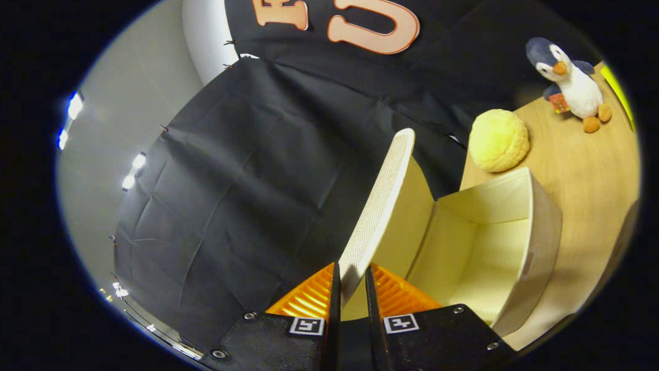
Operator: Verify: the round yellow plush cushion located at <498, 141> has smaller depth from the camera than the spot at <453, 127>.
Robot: Yes.
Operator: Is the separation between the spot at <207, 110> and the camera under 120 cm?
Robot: Yes.
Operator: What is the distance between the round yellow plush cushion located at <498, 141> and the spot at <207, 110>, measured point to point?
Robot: 123.4 cm.
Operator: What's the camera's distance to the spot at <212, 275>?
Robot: 68.5 cm.
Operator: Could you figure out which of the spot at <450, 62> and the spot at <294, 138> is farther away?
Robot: The spot at <294, 138>.
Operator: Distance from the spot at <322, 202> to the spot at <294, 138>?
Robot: 34.2 cm.
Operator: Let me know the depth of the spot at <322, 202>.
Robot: 80.3 cm.
